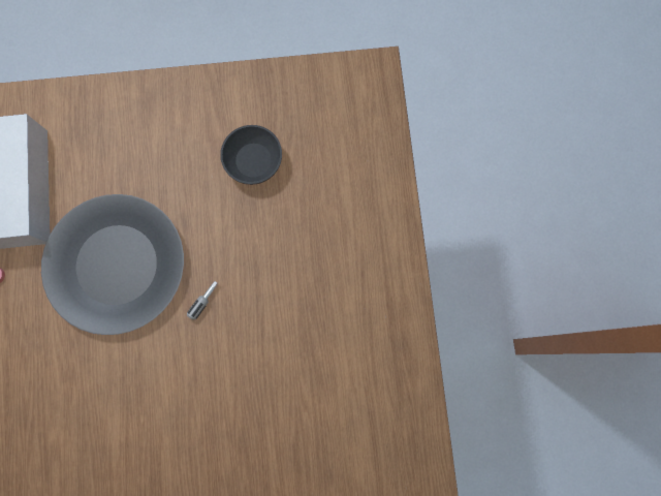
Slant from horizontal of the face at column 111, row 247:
0 deg
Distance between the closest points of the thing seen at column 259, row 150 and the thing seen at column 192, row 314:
178mm
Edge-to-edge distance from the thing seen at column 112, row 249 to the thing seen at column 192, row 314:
34mm
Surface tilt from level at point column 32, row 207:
88 deg
